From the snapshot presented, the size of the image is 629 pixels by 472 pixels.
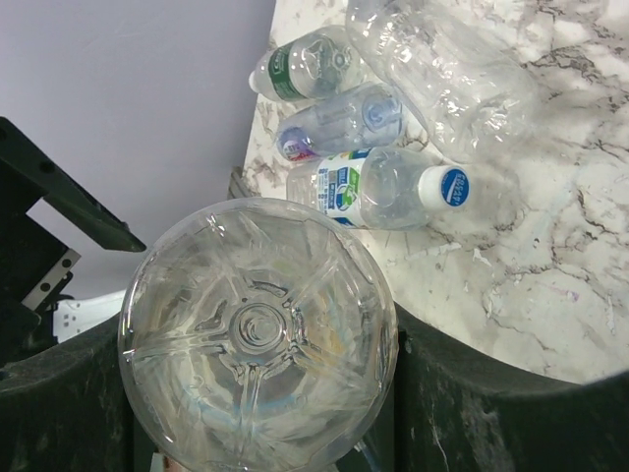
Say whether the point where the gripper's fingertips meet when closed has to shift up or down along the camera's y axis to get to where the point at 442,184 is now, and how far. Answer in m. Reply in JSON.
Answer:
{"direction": "up", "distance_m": 0.053}

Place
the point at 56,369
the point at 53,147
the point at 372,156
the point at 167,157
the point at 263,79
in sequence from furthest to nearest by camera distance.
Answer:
the point at 167,157
the point at 53,147
the point at 263,79
the point at 372,156
the point at 56,369

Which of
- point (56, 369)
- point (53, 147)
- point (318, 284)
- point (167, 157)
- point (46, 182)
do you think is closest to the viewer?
point (56, 369)

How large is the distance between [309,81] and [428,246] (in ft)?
0.654

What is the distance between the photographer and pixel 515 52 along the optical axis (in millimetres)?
283

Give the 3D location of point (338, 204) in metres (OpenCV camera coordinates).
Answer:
(0.019, -0.026, 0.349)

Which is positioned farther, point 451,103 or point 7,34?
point 7,34

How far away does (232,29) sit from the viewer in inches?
25.40

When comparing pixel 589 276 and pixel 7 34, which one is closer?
pixel 589 276

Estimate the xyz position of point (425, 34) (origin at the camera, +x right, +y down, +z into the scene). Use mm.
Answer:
(89, -164, 353)

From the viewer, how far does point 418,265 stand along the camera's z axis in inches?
14.27

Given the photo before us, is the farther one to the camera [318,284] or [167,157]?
[167,157]

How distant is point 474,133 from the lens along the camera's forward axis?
0.308 m

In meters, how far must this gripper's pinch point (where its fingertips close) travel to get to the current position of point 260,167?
0.542

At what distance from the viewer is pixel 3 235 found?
9.71 inches

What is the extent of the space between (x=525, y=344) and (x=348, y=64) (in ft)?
0.961

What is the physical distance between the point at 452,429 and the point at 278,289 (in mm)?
44

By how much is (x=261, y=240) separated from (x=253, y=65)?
2.161 feet

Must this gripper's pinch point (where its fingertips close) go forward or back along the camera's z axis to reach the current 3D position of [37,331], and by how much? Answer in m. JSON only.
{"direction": "forward", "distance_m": 0.098}

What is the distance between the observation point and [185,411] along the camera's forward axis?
0.086 m

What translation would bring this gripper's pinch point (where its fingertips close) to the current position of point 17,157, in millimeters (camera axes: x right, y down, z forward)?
(-159, -66, 91)

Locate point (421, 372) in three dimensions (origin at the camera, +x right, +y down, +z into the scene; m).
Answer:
(0.020, 0.026, 0.083)

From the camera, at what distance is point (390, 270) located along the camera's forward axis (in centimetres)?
39.3

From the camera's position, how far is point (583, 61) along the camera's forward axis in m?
0.246

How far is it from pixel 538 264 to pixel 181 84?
58.0 cm

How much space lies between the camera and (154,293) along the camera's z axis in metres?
0.091

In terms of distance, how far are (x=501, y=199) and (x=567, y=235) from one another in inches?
1.95
